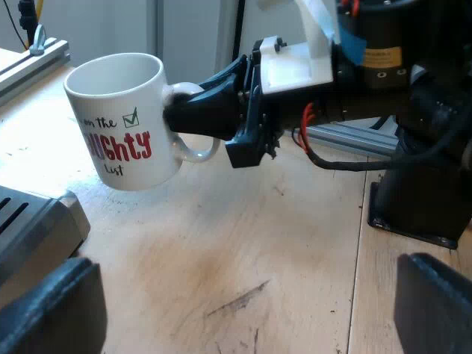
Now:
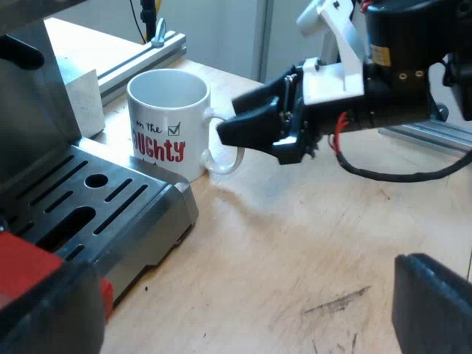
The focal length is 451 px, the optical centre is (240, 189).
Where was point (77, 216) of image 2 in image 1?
out of view
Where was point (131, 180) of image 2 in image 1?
[9, 199]
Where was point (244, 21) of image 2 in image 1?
[135, 26]
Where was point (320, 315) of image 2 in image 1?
[223, 316]
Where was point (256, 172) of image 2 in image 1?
hidden
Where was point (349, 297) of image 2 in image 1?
[249, 294]
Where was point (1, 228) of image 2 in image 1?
out of view
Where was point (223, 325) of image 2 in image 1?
[124, 341]
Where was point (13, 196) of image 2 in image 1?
out of view
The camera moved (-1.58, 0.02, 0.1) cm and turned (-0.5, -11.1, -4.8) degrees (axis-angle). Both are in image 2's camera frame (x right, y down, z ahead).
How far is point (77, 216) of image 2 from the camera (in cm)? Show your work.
Same point in image 1: out of view, so can't triangulate
Depth by eye ≈ 35.8 cm
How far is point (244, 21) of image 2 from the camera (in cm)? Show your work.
Same point in image 1: (135, 26)
Lens distortion: small
Corrected for the turn = (135, 26) rotated by (0.5, 11.1, 4.8) degrees = (238, 21)
Disparity in x = 238 − 244 = -6 px, too small to triangulate
Depth by eye ≈ 141.5 cm
